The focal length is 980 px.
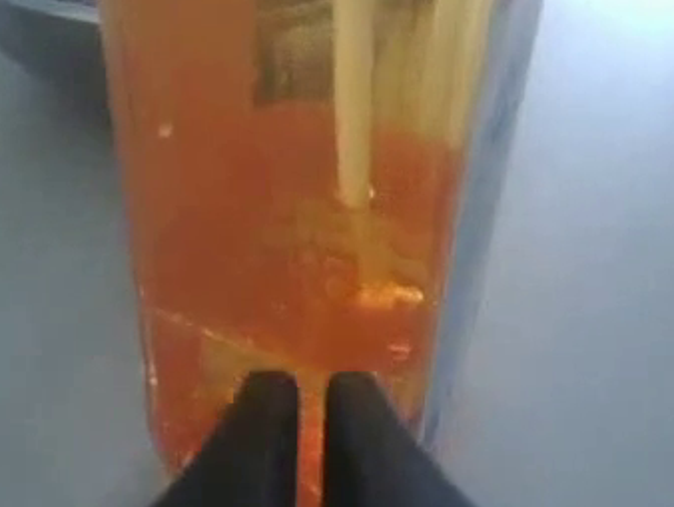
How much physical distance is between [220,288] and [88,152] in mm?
176

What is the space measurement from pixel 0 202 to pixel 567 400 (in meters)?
0.197

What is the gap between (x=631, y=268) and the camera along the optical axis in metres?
0.325

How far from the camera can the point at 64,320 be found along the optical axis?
0.976ft

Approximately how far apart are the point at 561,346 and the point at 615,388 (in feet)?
0.066

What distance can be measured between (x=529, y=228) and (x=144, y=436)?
14.9cm

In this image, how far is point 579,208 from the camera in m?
0.347

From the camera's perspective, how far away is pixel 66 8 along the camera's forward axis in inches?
12.06

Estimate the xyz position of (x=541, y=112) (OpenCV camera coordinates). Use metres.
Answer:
(0.081, -0.056, 0.390)

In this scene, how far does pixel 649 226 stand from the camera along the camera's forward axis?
341 millimetres

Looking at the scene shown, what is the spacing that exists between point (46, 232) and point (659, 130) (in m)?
0.233

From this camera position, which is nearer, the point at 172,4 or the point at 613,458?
the point at 172,4

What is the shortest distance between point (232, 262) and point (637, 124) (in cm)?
24.1

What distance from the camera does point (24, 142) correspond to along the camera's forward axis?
0.360m

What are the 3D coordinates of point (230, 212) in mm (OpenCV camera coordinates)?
(-20, -8, 187)

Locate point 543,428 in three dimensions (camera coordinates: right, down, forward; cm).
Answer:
(5.7, 4.8, 27.6)

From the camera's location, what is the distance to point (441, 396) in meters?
0.284

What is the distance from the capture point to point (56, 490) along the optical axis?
0.256 m

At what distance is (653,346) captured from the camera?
300mm

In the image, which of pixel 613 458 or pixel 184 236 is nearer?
pixel 184 236

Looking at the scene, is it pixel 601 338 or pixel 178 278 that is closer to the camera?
pixel 178 278
